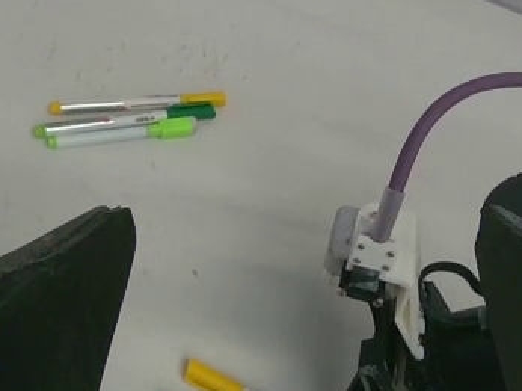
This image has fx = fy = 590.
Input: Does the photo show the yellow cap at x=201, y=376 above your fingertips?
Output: No.
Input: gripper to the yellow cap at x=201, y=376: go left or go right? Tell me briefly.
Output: The answer is left.
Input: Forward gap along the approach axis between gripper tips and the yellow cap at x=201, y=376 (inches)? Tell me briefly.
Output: Approximately 1.9 inches.
